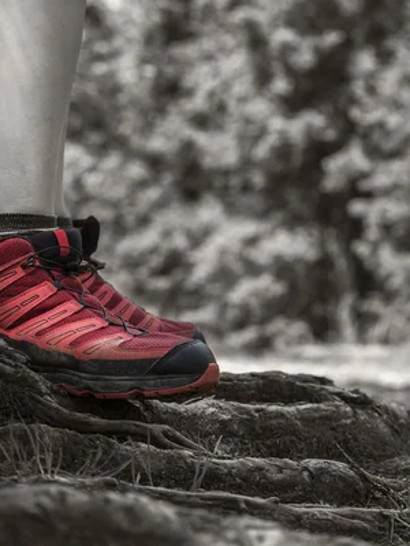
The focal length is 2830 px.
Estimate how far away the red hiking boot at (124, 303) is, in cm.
268.5
